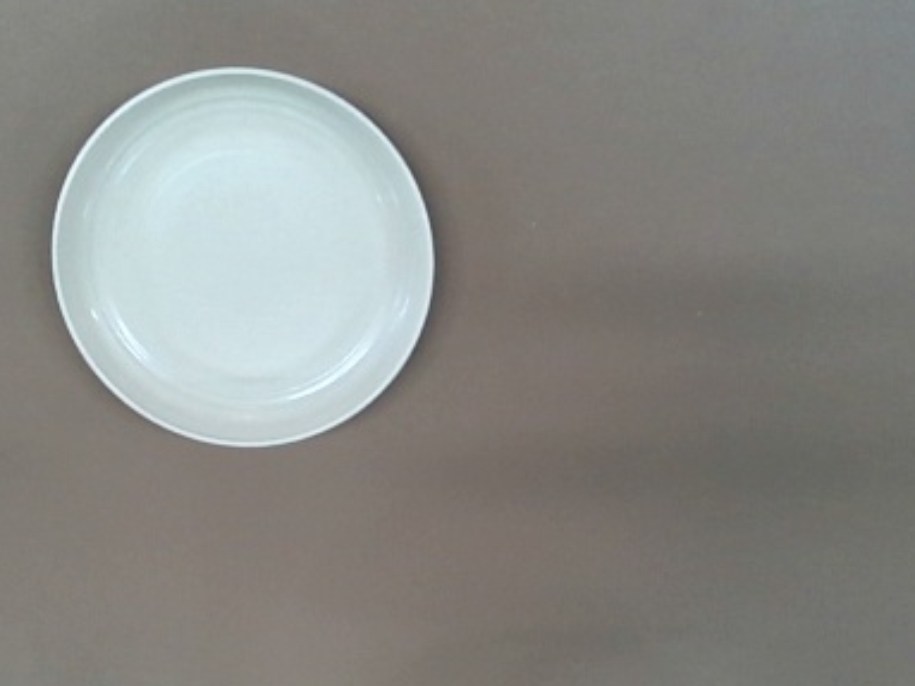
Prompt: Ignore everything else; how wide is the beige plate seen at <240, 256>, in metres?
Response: 0.201

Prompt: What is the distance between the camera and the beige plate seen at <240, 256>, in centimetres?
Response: 50.0

